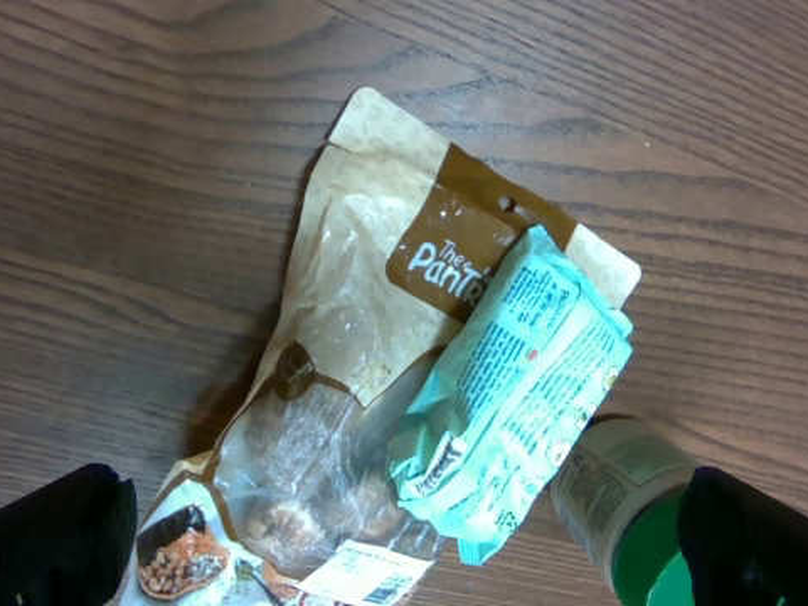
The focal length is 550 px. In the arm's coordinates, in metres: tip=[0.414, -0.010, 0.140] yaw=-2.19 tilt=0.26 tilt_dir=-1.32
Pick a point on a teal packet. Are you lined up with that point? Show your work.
Teal packet: pixel (526, 371)
Spot straight below the gripper: (331, 315)
Error right in the image ≈ 0.075 m
Error up in the image ≈ -0.023 m
Image right, in the arm's axes = (cos(yaw), sin(yaw)) = (cos(-2.19), sin(-2.19)) = (-0.580, -0.814)
Image up, in the arm's axes = (-sin(yaw), cos(yaw)) = (0.814, -0.580)
Move = error right · image right + error up · image up = 0.075 · (-0.580, -0.814) + (-0.023) · (0.814, -0.580) = (-0.062, -0.048) m
Target = tip + move = (0.414, -0.010) + (-0.062, -0.048) = (0.352, -0.058) m
Length of the move = √((-0.062)² + (-0.048)²) = 0.078 m
Lined up (within 0.02 m)? 0.078 ≥ 0.02, so no
